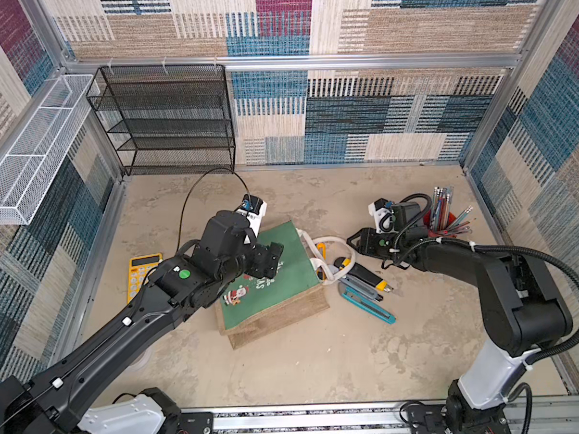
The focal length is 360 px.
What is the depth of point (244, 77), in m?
1.02
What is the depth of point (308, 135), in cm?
118.4
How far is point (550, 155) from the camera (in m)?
0.89
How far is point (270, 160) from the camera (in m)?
1.25
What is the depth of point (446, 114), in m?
1.13
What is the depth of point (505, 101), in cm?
105.0
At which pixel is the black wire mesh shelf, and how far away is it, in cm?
(157, 118), 111.4 cm
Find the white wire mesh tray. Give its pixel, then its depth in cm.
(71, 96), 93.7 cm
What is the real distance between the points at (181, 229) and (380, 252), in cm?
47.9
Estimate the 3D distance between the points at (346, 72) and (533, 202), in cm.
60.4
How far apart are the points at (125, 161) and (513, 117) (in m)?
1.20
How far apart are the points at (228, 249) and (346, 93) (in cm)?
69.0
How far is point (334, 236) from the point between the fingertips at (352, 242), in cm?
8.0
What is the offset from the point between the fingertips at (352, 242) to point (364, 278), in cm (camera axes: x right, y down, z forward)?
2.8, 9.1, -2.3
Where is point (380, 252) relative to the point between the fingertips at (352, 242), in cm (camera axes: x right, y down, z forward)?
4.6, 1.0, -10.9
